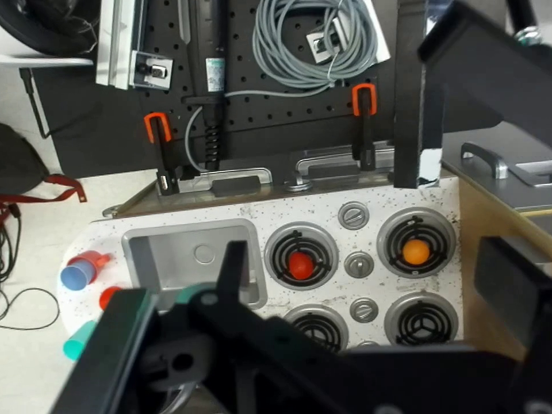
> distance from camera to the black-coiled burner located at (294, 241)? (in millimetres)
736 mm.
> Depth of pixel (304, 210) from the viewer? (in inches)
28.7 in.
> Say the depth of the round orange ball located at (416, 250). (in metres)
0.694 m.
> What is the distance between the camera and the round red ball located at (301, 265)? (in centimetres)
71.5 cm.
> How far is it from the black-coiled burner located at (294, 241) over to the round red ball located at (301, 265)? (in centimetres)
4.5 cm.
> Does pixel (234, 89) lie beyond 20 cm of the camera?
Yep.
